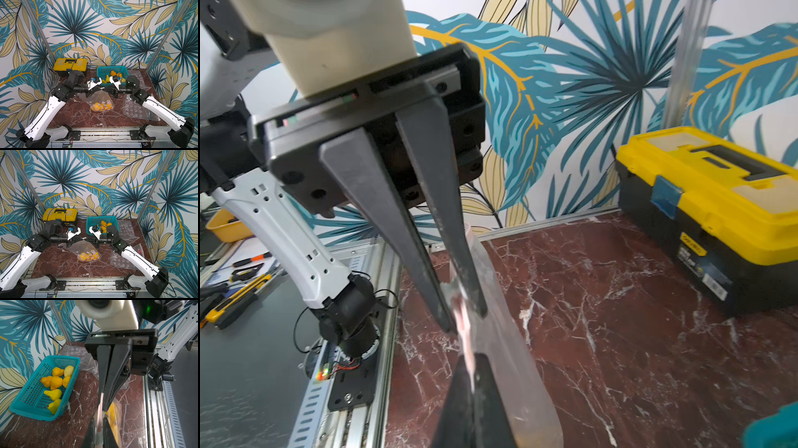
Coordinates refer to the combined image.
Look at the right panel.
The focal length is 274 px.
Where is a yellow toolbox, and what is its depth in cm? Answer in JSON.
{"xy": [727, 208], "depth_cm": 40.5}
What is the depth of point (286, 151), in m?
0.100
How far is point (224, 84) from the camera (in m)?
0.233
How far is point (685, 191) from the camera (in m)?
0.472
